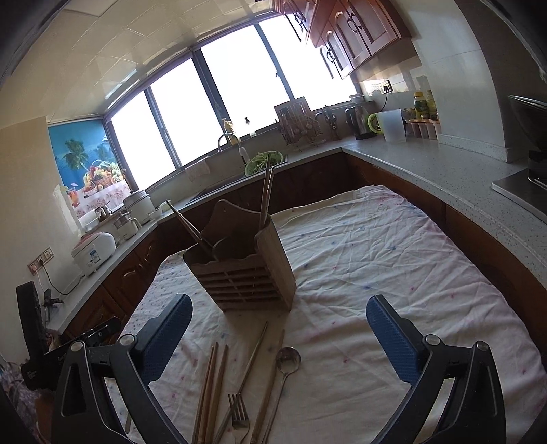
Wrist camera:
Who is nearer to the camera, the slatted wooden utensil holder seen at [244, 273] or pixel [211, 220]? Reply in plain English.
The closer one is the slatted wooden utensil holder seen at [244, 273].
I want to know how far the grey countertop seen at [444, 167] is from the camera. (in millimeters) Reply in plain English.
411 mm or so.
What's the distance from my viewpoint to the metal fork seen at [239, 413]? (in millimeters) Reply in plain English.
It's roughly 186 mm from the lens.
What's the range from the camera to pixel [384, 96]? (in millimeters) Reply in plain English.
1210 mm.
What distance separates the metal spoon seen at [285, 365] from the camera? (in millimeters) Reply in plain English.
229 mm, roughly.
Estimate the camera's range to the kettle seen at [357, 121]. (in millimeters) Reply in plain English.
The camera is 1120 mm from the kettle seen at [357, 121].
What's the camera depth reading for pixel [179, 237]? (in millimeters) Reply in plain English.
It's 1497 mm away.
